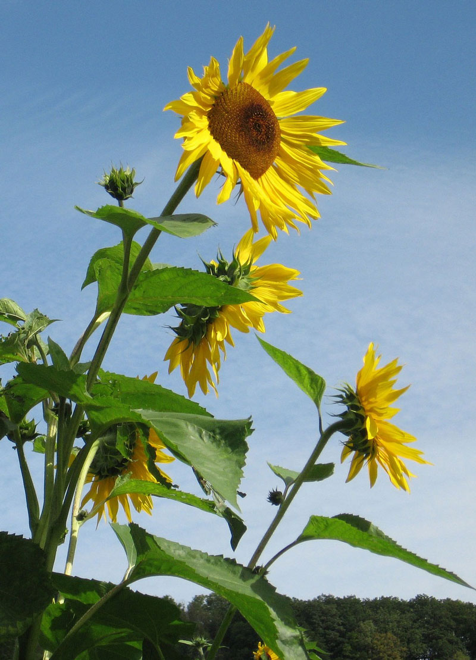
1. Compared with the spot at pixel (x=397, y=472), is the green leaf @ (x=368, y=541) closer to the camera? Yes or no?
yes
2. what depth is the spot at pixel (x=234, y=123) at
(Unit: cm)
That's 116.4 cm.
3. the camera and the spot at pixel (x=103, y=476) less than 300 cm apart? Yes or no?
yes
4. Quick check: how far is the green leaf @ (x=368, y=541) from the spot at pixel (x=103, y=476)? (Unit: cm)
~41.9 cm
